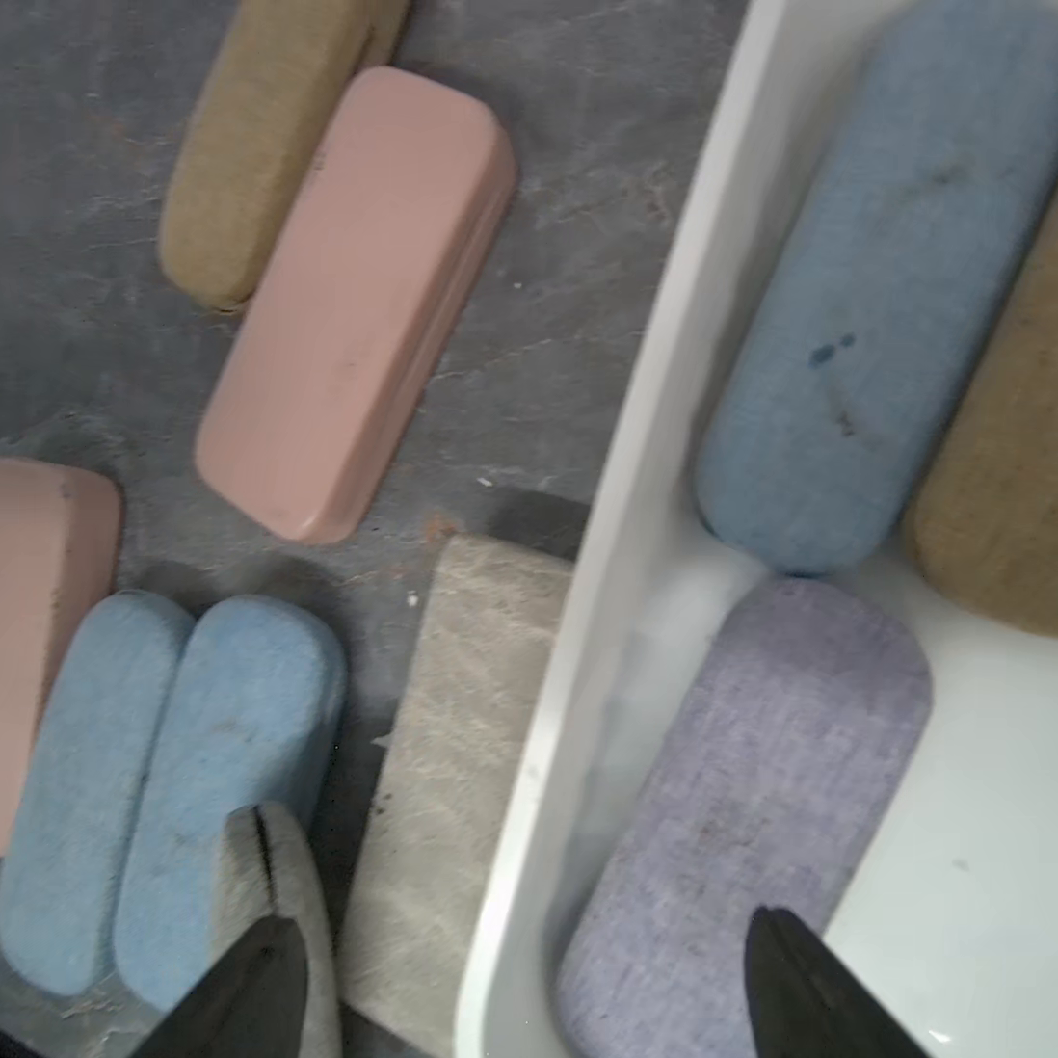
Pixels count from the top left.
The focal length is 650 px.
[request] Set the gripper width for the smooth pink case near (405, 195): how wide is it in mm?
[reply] ~72 mm
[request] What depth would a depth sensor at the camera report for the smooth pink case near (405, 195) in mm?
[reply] ~231 mm
